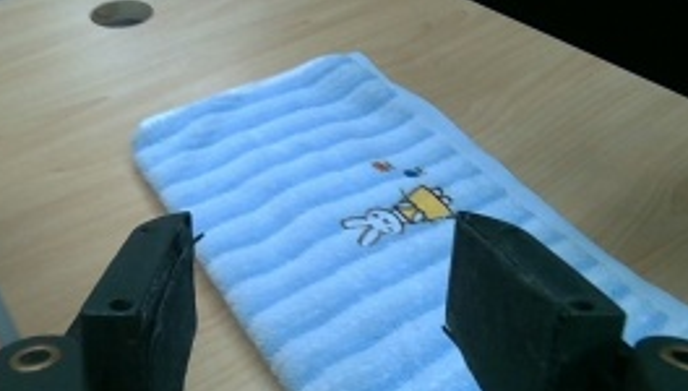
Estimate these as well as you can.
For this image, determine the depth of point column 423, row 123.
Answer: around 331 mm
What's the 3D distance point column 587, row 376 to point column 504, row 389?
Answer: around 14 mm
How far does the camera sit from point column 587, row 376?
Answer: around 75 mm
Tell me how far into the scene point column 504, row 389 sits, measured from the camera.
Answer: around 86 mm
